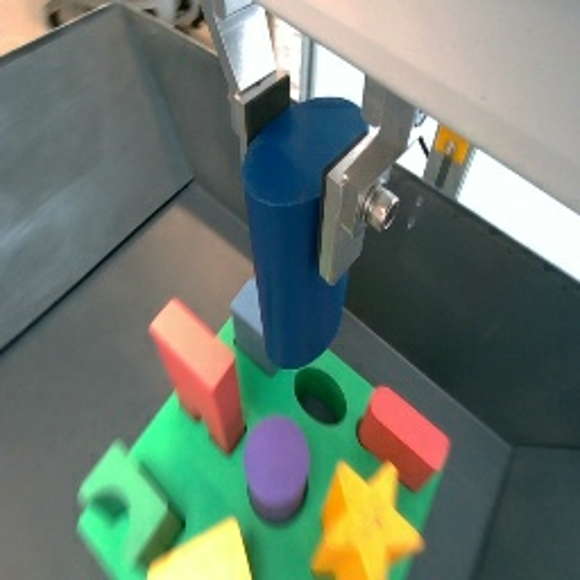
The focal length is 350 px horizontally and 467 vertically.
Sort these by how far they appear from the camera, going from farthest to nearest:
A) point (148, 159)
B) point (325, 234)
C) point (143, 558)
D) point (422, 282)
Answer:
point (148, 159) → point (422, 282) → point (143, 558) → point (325, 234)

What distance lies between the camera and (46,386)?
1.292ft

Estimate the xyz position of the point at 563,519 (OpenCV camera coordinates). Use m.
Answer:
(0.236, 0.146, 0.297)

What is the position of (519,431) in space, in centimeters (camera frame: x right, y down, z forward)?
(24.3, 10.9, 35.9)

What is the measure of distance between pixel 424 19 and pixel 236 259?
424 mm

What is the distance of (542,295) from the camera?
30.7 cm

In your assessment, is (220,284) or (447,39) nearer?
(447,39)

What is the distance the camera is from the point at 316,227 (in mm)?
128

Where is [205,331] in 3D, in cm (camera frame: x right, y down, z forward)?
(-5.6, 2.3, 25.3)

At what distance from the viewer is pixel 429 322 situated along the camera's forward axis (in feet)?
1.258

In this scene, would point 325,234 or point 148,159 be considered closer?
point 325,234

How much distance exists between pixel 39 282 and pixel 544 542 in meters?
0.563

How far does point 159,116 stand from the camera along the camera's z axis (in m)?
0.519

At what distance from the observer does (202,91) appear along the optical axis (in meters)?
0.460

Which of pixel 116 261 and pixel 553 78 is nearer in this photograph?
pixel 553 78

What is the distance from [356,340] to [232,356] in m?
0.220

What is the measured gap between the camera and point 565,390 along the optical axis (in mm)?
319

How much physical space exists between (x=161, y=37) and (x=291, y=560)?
48.6 cm

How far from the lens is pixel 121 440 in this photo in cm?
36.7

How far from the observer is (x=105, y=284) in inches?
18.05

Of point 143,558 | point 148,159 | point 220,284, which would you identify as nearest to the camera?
point 143,558

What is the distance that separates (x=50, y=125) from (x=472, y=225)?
49.6 centimetres

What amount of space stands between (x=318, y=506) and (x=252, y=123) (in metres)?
0.248
